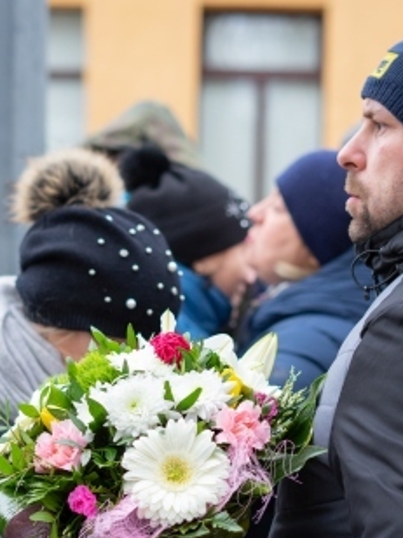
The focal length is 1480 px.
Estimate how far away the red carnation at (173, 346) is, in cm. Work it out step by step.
Edges: (150, 344), (190, 344)
Real size ~ 6.0 cm
Size in the image = 190 - 150 = 40 px
Distance = focal length * real size / size in the image = 1480 * 6.0 / 40 = 222.0 cm
